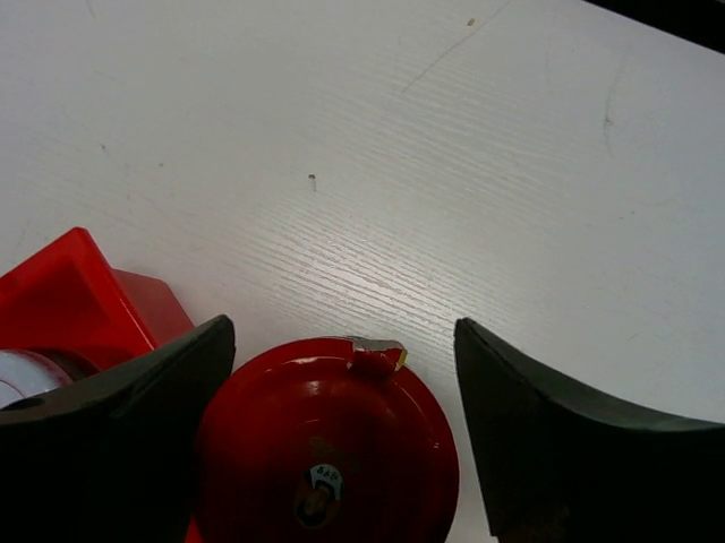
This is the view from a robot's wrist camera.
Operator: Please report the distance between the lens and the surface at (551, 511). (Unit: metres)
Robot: 0.074 m.
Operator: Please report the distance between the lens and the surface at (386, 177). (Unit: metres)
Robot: 0.251 m.
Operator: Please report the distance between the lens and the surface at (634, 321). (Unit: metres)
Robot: 0.239 m.
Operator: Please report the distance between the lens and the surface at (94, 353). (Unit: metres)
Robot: 0.179 m.
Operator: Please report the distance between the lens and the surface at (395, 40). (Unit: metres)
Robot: 0.261 m.
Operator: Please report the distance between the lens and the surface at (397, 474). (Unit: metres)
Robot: 0.097 m.
